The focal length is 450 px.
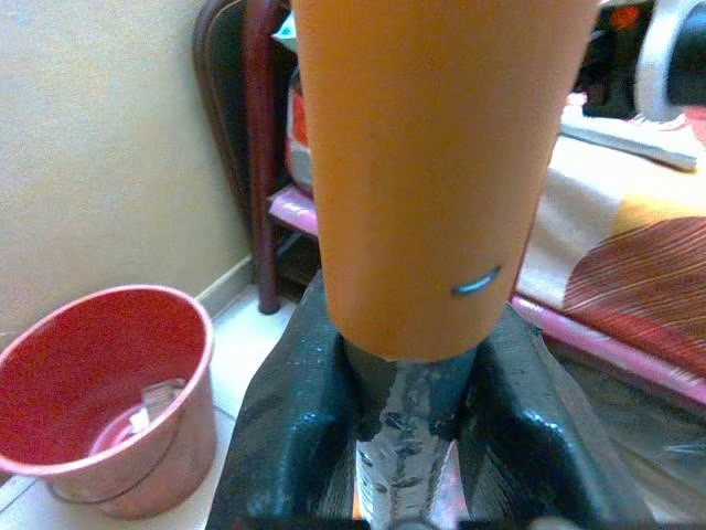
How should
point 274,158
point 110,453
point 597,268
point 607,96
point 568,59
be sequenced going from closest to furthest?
point 568,59, point 607,96, point 110,453, point 597,268, point 274,158

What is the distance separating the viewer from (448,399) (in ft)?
0.223

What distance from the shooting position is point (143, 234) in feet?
2.589

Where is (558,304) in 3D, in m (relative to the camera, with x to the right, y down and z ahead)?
(0.306, 0.060, 0.683)

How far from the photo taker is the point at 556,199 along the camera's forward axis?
2.030ft

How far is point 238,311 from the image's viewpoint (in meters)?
1.032

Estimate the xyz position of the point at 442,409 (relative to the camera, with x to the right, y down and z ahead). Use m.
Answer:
(0.013, 0.022, 0.069)

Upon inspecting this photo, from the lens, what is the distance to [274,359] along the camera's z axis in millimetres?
67

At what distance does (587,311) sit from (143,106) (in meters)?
0.746

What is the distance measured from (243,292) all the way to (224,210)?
0.214 m

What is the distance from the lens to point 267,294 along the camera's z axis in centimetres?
98.2

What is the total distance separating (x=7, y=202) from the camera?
1.873ft

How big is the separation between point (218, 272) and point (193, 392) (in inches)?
17.85

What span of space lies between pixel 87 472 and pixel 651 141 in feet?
2.711

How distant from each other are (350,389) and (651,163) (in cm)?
66.0

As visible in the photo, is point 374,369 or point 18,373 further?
point 18,373

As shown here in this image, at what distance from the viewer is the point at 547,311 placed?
699 mm

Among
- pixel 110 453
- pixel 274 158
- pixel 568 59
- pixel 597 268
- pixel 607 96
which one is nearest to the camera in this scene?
pixel 568 59

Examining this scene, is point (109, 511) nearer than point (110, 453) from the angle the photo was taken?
No

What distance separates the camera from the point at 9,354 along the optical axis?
0.604 metres

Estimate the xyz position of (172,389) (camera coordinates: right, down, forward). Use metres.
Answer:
(-0.339, 0.228, 0.819)

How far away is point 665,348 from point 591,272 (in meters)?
0.153
